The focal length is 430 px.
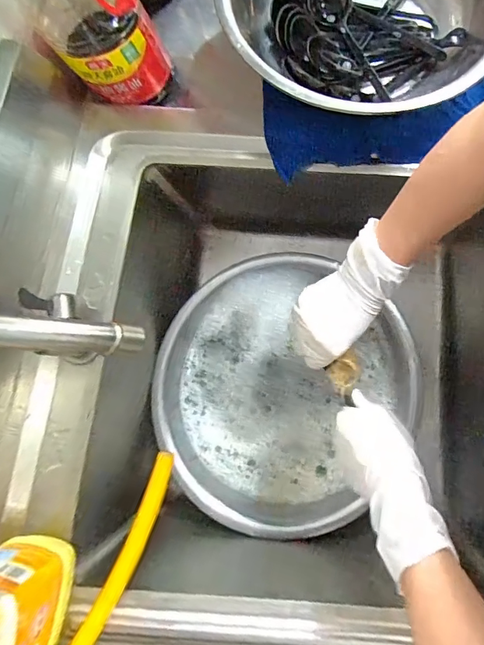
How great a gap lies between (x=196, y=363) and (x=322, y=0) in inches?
22.22

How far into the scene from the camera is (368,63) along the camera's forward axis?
497 mm

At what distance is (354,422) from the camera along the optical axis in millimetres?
437

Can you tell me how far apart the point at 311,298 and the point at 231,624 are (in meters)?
0.31

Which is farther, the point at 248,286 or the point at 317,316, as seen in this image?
the point at 248,286

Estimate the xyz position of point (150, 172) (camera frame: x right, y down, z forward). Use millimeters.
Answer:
(-114, -198, 564)

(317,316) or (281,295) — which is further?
(281,295)

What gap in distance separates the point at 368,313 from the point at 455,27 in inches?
16.39

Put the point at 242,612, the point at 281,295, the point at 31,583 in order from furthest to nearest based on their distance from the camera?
the point at 281,295 > the point at 242,612 > the point at 31,583

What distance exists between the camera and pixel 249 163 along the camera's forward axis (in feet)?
1.71

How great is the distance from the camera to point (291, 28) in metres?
0.50

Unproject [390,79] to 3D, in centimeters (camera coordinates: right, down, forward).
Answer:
(20.1, -33.1, 51.2)

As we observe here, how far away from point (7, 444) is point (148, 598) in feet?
0.78

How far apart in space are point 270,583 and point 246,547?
0.06 m

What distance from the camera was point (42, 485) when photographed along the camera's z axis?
1.757 ft

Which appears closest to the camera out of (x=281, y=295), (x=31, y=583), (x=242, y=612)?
(x=31, y=583)

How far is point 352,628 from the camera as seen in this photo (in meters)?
0.47

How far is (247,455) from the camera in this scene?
0.71 meters

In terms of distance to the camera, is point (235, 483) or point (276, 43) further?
point (235, 483)

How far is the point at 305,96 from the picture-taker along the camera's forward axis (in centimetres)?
42.4

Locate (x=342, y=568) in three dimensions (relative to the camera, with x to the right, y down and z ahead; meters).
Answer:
(0.131, 0.290, 0.583)

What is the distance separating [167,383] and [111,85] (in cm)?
43.2

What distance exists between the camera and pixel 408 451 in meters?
0.39
